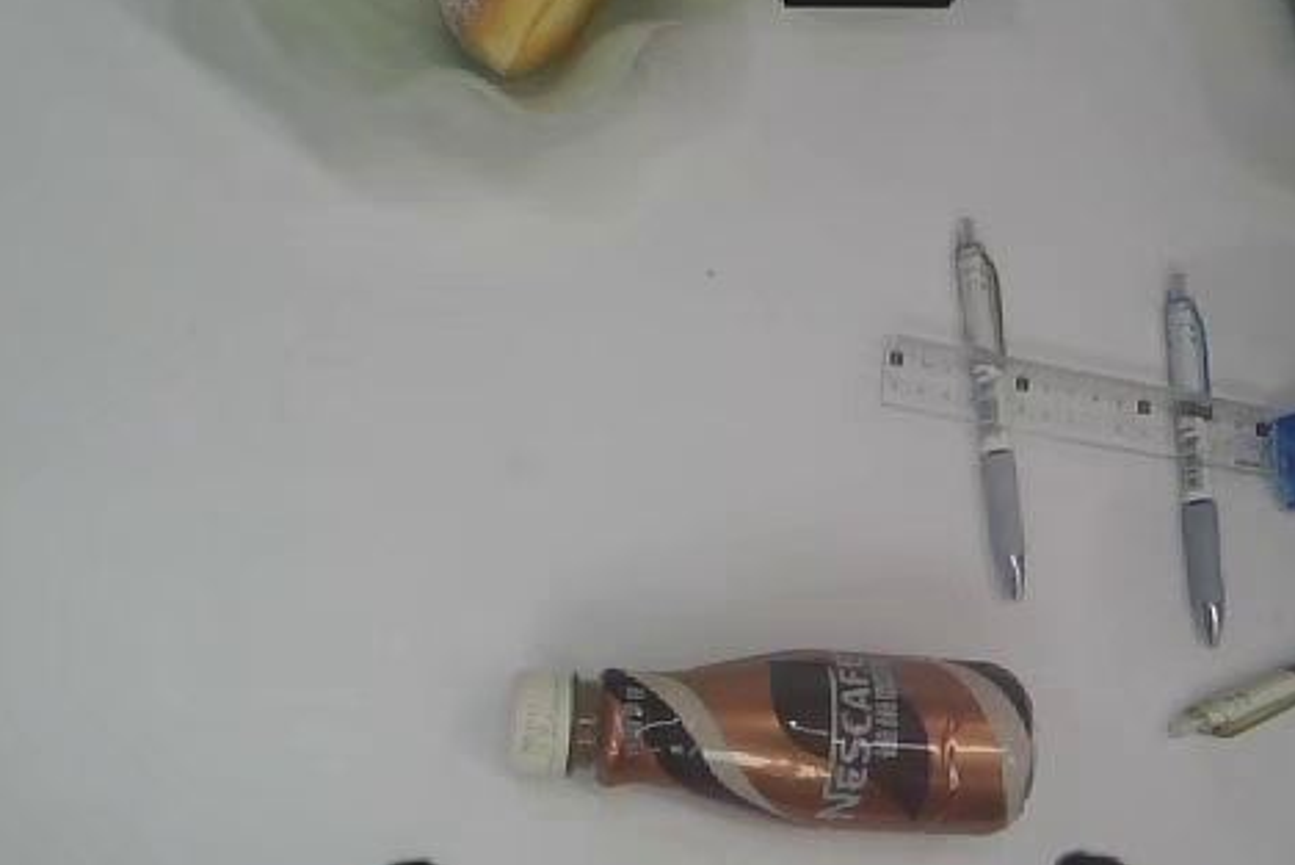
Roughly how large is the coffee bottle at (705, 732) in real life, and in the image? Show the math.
Actual span ≈ 16.2 cm
Edge pixels: (513, 723), (1034, 750)
Apparent span = sqrt((1034 - 513)^2 + (750 - 723)^2) = 522 px
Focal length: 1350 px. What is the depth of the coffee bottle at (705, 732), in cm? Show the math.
Distance = focal length * actual span / apparent span = 1350 * 16.2 / 522 = 41.9 cm
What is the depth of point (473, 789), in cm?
43.9
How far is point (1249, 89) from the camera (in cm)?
57.1
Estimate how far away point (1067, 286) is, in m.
0.530
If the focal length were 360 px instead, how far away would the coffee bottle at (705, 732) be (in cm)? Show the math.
Distance = focal length * actual span / apparent span = 360 * 16.2 / 522 = 11.2 cm
